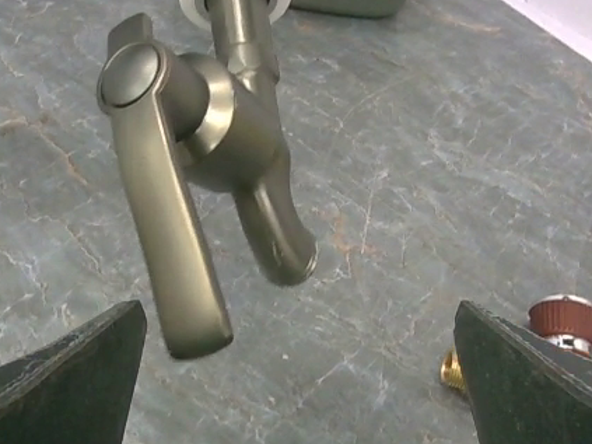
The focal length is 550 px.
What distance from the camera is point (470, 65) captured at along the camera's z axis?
52.8 cm

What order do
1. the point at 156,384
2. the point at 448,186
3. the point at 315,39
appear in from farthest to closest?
the point at 315,39 → the point at 448,186 → the point at 156,384

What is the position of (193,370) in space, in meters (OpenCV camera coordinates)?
(-0.054, 0.078, 0.286)

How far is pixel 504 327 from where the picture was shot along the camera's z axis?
120mm

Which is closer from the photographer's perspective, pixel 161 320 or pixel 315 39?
pixel 161 320

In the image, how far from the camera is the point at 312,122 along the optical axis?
0.43 metres

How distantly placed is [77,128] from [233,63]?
0.25 metres

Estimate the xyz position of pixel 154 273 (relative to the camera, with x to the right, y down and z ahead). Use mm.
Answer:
(-27, 10, 105)

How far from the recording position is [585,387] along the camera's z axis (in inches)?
3.42

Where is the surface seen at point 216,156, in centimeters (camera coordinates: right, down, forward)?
(-1.9, -1.6, 13.4)

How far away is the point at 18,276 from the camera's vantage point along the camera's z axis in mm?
303

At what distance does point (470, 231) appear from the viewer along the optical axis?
385 millimetres

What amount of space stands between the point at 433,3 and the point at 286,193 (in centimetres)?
51.5

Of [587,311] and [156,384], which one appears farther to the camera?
[587,311]

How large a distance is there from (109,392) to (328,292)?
0.22m

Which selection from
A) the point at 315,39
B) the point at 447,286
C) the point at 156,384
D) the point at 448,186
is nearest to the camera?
the point at 156,384

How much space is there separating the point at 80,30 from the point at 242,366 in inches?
12.72

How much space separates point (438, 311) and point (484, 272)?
0.05 m

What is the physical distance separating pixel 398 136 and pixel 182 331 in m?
0.36

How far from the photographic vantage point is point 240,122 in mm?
134

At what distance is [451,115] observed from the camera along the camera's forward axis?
1.544 ft

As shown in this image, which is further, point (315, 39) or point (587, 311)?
point (315, 39)

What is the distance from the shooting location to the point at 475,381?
133 mm
